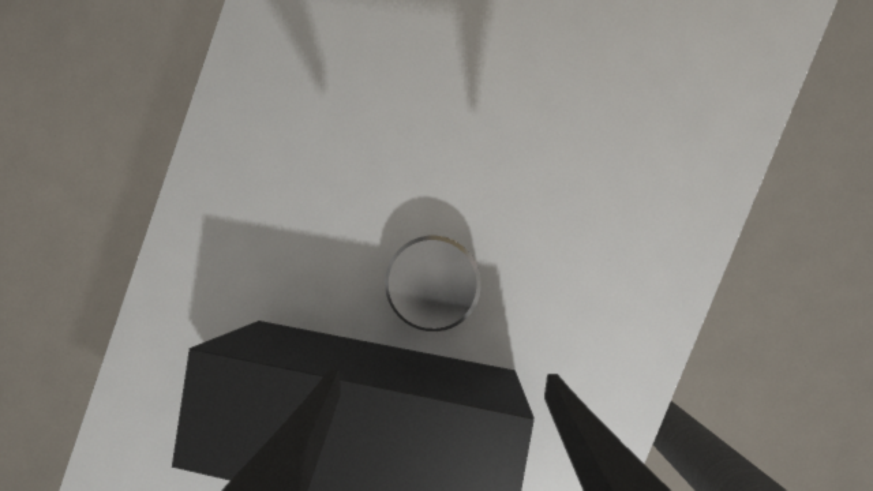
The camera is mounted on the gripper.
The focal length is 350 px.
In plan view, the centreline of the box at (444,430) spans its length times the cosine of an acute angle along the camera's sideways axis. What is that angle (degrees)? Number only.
10
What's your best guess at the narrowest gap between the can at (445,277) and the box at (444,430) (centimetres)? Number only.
3
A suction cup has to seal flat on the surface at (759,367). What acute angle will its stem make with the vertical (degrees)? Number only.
0
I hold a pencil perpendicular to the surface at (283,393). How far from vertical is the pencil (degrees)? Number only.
0
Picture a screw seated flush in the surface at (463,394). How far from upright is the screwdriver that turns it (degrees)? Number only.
90
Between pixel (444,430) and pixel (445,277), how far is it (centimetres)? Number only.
12
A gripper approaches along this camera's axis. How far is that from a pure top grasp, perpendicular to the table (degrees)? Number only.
5
